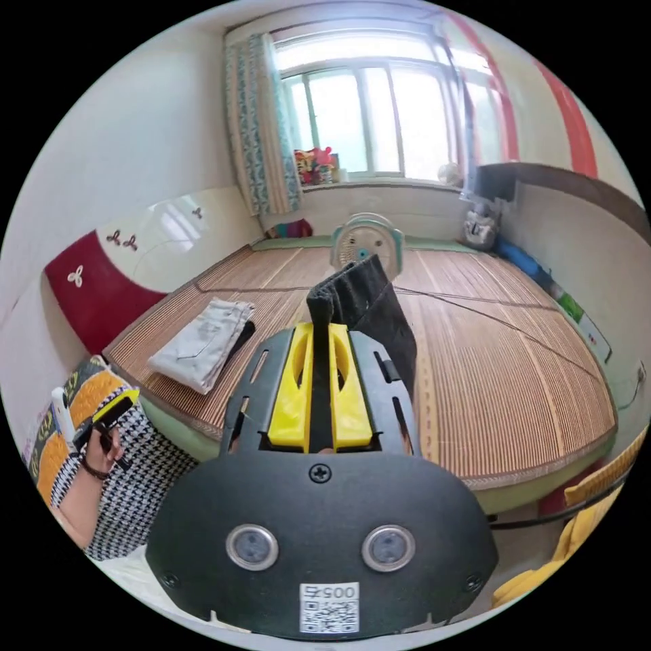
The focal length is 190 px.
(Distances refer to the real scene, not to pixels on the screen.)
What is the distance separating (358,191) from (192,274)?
5.096ft

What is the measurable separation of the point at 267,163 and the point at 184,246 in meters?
1.091

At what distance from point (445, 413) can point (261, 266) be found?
53.90 inches

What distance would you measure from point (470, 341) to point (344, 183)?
1681 mm

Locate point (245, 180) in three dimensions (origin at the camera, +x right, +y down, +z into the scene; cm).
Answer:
(-80.6, -144.8, 141.8)

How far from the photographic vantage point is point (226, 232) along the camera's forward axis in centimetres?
137.6

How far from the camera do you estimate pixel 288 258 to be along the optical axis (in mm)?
1351

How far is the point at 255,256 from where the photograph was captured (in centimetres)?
153.2

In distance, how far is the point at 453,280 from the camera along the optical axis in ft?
2.904

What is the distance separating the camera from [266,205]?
1.625 meters

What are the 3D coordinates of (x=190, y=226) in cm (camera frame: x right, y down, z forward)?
(-97.9, -73.1, 103.4)

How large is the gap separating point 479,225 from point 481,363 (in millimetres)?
1469

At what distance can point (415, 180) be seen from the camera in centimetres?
136.3

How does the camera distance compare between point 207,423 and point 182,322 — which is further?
point 182,322

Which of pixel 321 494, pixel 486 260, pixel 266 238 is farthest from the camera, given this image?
pixel 266 238

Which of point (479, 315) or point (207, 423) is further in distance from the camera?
point (479, 315)

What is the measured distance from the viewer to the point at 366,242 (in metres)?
0.749

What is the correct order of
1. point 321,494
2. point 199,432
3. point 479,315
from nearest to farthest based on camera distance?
point 321,494 < point 199,432 < point 479,315

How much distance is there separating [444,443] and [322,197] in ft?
6.451

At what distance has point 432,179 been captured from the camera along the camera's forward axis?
1.405 m

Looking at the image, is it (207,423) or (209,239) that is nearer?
(207,423)

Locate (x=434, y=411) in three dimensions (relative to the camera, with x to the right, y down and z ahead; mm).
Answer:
(265, 205, 402)

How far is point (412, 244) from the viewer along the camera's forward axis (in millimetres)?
1441
